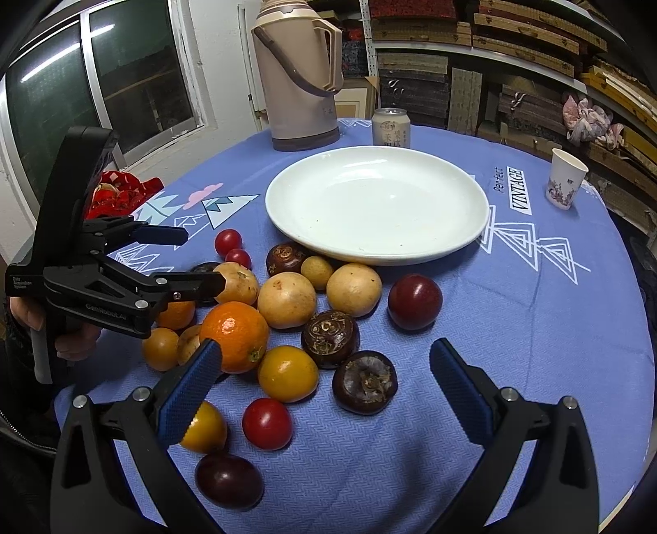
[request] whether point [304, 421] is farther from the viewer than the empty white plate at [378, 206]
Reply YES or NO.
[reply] NO
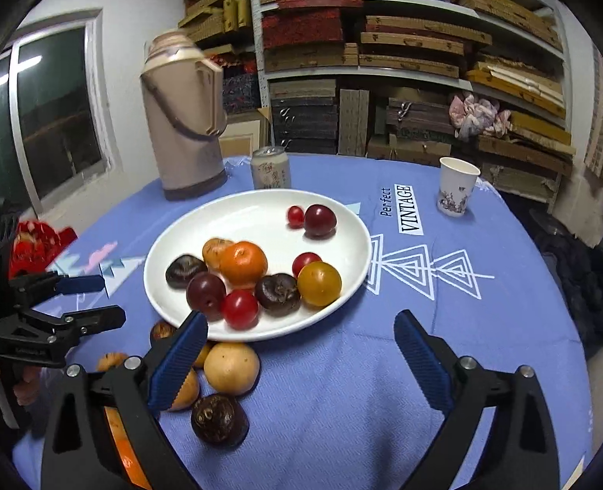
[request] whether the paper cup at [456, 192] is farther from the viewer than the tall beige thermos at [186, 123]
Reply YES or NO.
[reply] NO
